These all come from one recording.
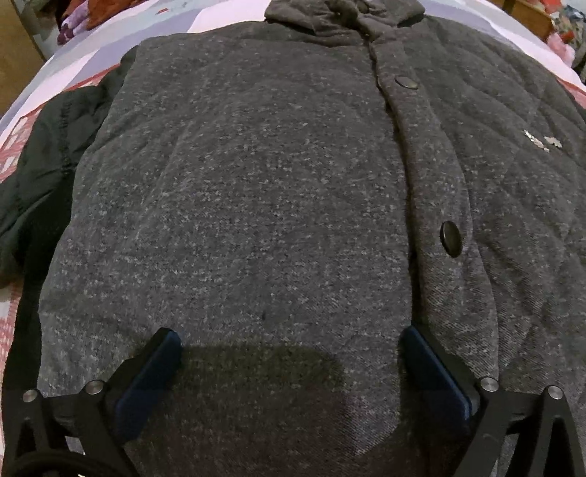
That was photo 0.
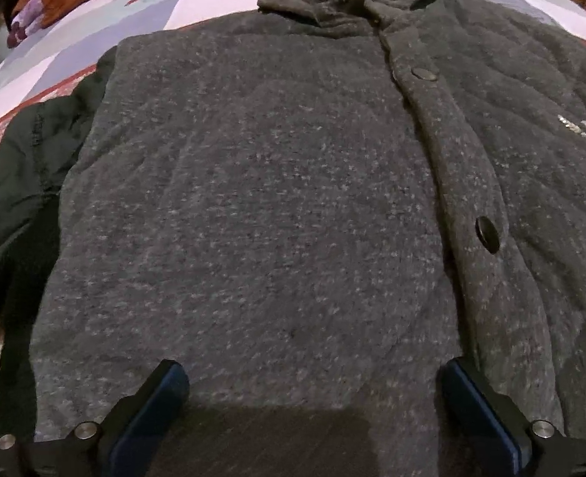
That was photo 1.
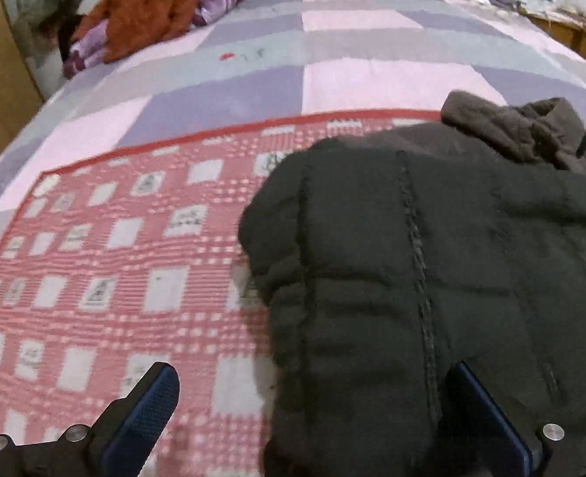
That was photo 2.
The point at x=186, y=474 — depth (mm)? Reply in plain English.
The estimated depth of the point at x=186, y=474 from the camera is 106 millimetres.

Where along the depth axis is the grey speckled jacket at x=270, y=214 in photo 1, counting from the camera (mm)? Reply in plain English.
Looking through the camera, the grey speckled jacket at x=270, y=214 in photo 1 is about 113 millimetres away.

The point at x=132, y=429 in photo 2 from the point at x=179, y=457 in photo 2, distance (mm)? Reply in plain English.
The point at x=179, y=457 in photo 2 lies at a distance from the point at x=132, y=429 in photo 2 of about 90 millimetres.

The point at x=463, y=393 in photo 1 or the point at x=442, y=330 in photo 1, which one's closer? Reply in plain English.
Of the point at x=442, y=330 in photo 1 and the point at x=463, y=393 in photo 1, the shallower in depth is the point at x=463, y=393 in photo 1.

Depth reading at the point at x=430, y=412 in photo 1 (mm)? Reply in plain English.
Looking through the camera, the point at x=430, y=412 in photo 1 is about 77 millimetres away.

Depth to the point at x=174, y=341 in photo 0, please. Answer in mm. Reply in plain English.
The distance between the lens and the point at x=174, y=341 in photo 0 is 79 millimetres.

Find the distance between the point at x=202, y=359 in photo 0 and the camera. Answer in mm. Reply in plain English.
Along the camera's viewing axis, the point at x=202, y=359 in photo 0 is 80 millimetres out.

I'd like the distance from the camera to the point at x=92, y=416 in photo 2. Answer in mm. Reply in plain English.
Looking through the camera, the point at x=92, y=416 in photo 2 is about 128 millimetres away.

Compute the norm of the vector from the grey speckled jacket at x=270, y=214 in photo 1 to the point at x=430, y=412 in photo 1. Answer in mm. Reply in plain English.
distance from the grey speckled jacket at x=270, y=214 in photo 1 to the point at x=430, y=412 in photo 1 is roughly 100 millimetres

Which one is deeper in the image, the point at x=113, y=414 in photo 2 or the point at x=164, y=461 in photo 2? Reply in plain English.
Given the point at x=164, y=461 in photo 2 and the point at x=113, y=414 in photo 2, the farther one from the lens is the point at x=164, y=461 in photo 2.

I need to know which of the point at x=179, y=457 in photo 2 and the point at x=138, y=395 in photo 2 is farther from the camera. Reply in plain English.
Checking the point at x=179, y=457 in photo 2 against the point at x=138, y=395 in photo 2, the farther from the camera turns out to be the point at x=179, y=457 in photo 2.

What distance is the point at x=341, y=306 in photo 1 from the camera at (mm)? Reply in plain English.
The camera sees the point at x=341, y=306 in photo 1 at a depth of 97 millimetres.

